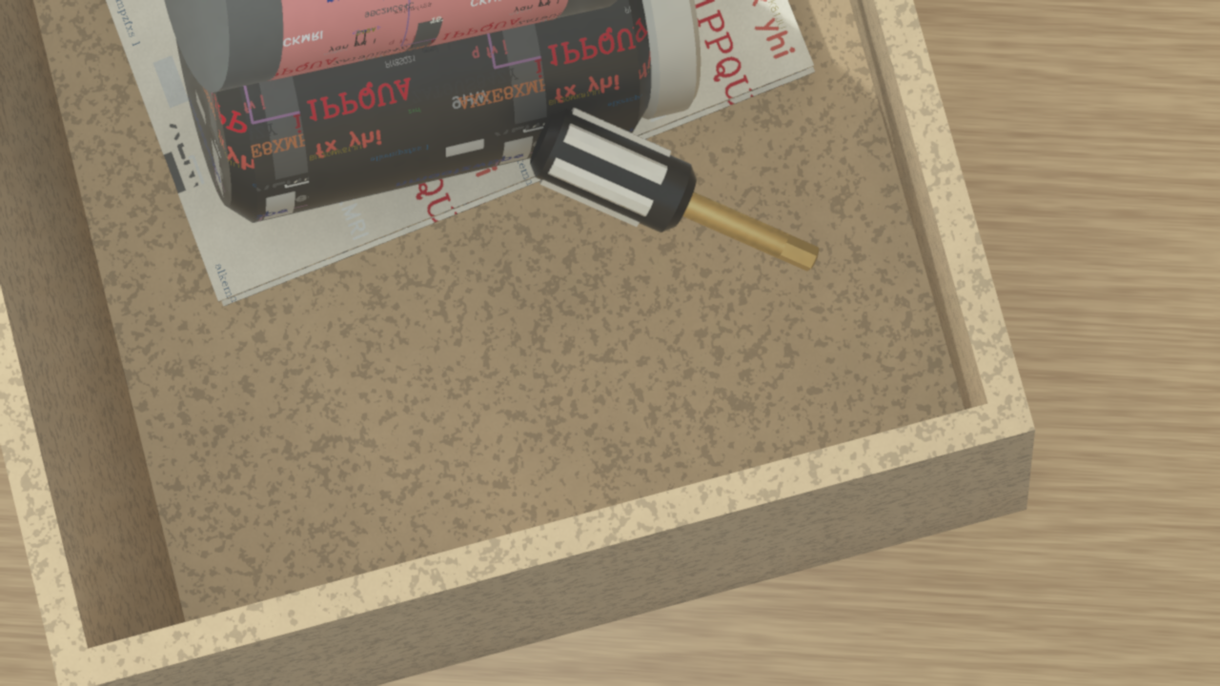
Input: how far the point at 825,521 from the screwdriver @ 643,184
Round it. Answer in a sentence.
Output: The direct distance between the point at 825,521 and the screwdriver @ 643,184 works out to 0.1 meters.
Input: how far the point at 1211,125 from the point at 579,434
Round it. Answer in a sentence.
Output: The direct distance between the point at 1211,125 and the point at 579,434 works out to 0.2 meters.
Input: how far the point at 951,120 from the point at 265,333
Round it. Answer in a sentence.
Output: The direct distance between the point at 951,120 and the point at 265,333 works out to 0.2 meters.
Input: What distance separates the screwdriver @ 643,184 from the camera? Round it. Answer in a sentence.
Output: The image puts the screwdriver @ 643,184 at a depth of 1.2 meters.
